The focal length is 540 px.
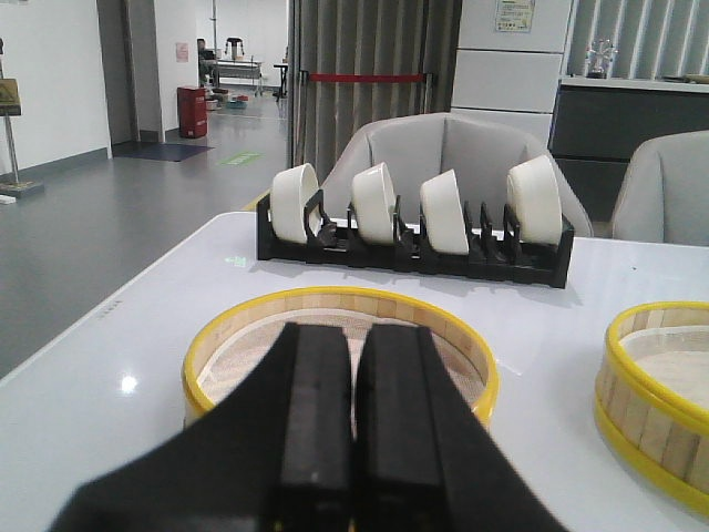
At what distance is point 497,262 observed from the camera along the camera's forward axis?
2.258 feet

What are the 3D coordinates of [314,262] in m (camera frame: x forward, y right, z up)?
(0.721, -0.055, -0.028)

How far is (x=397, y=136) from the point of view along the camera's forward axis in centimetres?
103.4

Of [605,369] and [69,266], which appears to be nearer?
[605,369]

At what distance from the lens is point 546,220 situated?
0.665 m

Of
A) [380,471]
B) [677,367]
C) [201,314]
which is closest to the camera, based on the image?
[380,471]

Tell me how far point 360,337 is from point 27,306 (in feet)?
7.398

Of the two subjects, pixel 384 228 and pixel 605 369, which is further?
pixel 384 228

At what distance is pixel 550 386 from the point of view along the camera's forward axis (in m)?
0.478

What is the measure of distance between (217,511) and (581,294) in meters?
0.679

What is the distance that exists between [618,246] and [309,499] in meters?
0.886

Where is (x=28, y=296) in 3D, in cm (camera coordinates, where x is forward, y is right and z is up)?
(236.0, -141.0, -23.7)

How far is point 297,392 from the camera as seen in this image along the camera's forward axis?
0.292 ft

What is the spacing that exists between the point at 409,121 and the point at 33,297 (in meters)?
2.029

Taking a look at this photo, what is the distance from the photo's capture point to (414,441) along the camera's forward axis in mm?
79

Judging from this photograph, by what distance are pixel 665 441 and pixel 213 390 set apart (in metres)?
0.313

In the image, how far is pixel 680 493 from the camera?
350 mm

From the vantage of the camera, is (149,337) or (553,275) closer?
(149,337)

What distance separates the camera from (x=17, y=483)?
341mm

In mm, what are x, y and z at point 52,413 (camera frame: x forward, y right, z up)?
(408, -225, -128)

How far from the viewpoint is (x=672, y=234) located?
0.987 meters

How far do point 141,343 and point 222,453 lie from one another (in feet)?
1.583

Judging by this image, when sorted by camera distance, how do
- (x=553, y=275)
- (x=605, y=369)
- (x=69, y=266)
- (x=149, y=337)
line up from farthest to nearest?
(x=69, y=266)
(x=553, y=275)
(x=149, y=337)
(x=605, y=369)
